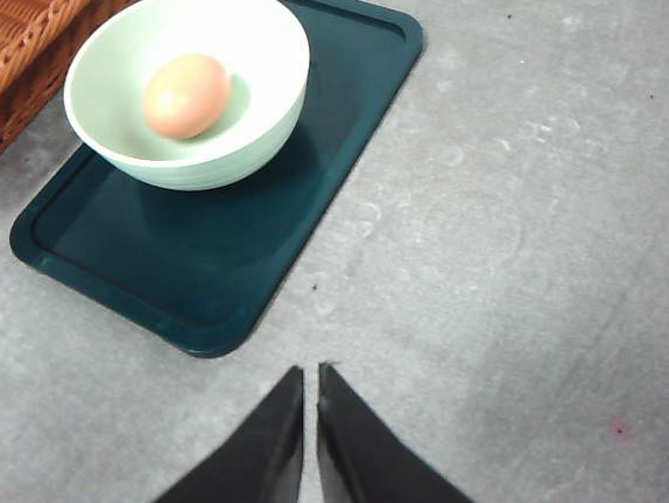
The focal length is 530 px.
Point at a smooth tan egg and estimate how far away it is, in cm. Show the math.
Location: (187, 96)
Opposite edges: (153, 129), (219, 63)
Span in pixels = sqrt((219 - 153)^2 + (129 - 63)^2) = 93 px
Real span ≈ 5.5 cm
Depth = focal length * real span / span in pixels = 530 * 5.5 / 93 = 31.3 cm
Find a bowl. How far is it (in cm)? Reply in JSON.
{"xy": [238, 26], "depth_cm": 32.4}
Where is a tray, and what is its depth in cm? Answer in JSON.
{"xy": [191, 265], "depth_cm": 29.6}
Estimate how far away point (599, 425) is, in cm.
24.3
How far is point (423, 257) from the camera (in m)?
0.289
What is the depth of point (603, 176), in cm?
30.1
